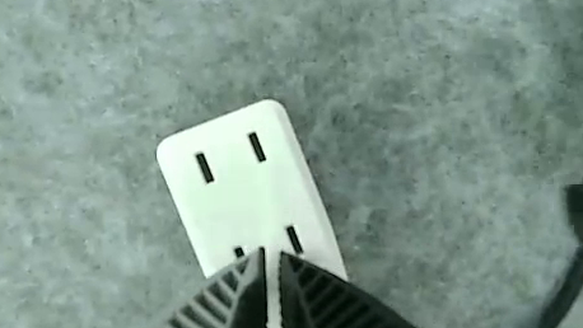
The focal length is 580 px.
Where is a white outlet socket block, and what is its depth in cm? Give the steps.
Location: (223, 209)
Edges: (198, 259), (325, 208)
Span in pixels = sqrt((325 - 198)^2 + (259 - 208)^2) = 137 px
Physical span ≈ 3.0 cm
Depth = focal length * physical span / span in pixels = 580 * 3.0 / 137 = 12.7 cm
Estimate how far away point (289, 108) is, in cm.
12.1
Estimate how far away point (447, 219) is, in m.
0.130
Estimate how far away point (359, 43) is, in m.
0.120
